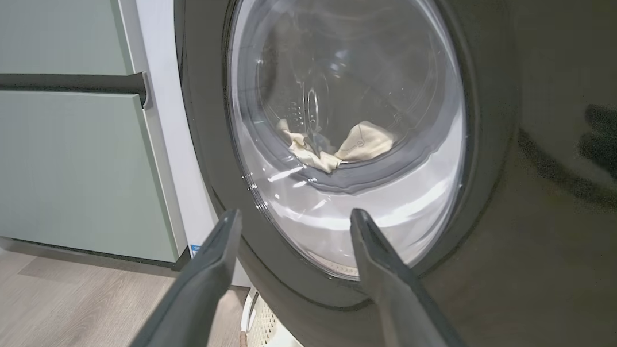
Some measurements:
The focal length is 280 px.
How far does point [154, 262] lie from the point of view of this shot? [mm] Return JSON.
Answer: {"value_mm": 692}
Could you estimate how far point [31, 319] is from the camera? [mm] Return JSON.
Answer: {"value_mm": 580}
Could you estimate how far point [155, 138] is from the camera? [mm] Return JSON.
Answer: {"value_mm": 474}
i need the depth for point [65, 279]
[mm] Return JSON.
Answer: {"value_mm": 679}
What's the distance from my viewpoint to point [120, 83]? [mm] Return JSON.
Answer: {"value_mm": 428}
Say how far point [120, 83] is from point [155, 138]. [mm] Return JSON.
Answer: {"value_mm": 101}
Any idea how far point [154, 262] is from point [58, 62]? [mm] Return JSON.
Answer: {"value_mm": 494}
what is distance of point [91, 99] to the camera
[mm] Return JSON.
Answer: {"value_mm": 433}
